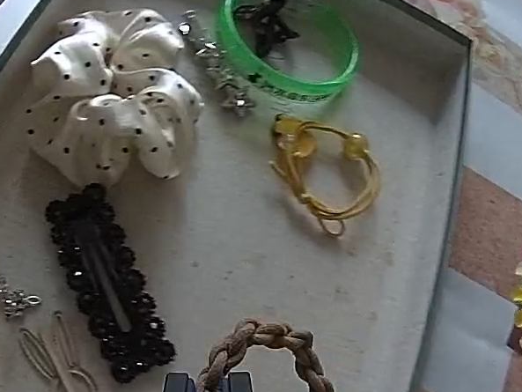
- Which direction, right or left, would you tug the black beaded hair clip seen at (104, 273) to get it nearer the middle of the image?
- Right.
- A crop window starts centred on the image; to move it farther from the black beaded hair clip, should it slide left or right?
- Right.
